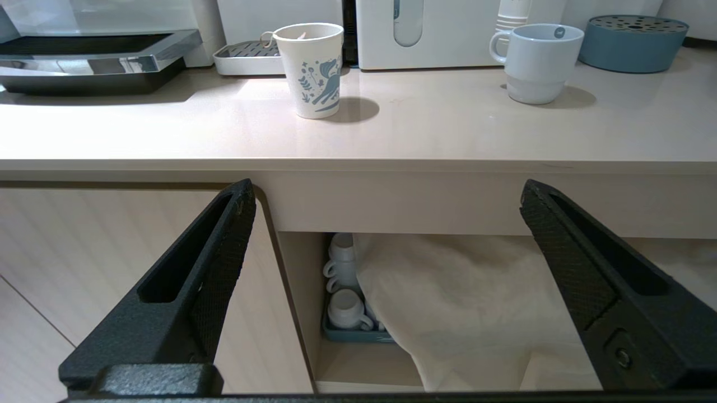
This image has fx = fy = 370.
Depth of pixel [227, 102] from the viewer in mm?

475 millimeters

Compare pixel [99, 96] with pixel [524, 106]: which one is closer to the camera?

pixel [524, 106]

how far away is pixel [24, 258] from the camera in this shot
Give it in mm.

483 millimeters

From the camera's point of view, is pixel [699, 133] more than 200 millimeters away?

yes

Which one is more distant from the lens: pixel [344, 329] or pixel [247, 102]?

pixel [344, 329]

